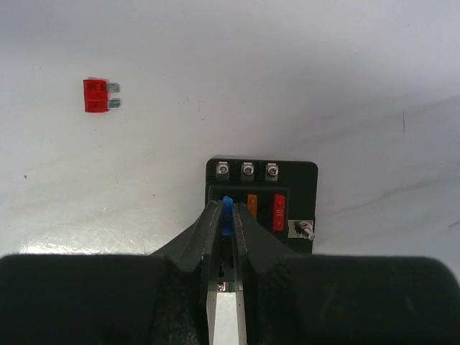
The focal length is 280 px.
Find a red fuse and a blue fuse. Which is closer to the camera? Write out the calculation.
Red fuse: pixel (96, 89), depth ≈ 16.8 cm
Blue fuse: pixel (227, 210), depth ≈ 14.1 cm
Depths: 14.1 < 16.8
Answer: blue fuse
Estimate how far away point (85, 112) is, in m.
0.171
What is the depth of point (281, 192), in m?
0.175
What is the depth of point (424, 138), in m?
0.196
